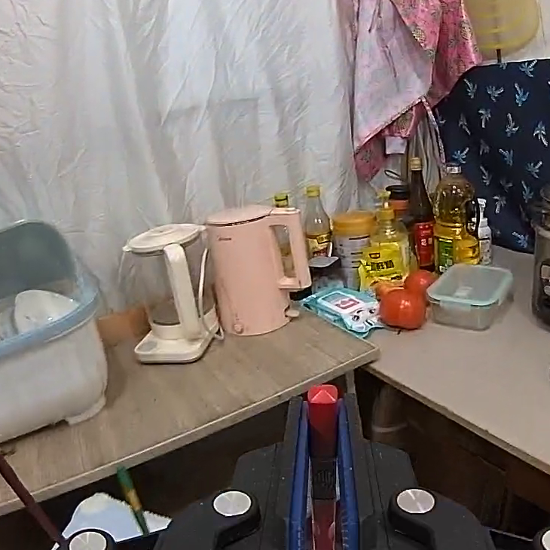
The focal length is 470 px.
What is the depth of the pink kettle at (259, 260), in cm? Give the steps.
Real span: about 24.5 cm
Opposite edges: (250, 206), (271, 331)
Apparent span = sqrt((271 - 250)^2 + (331 - 206)^2) = 127 px
Distance = focal length * real span / apparent span = 470 * 24.5 / 127 = 90.7 cm
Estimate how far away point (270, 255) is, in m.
0.871
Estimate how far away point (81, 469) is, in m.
0.564
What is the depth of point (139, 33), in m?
0.776
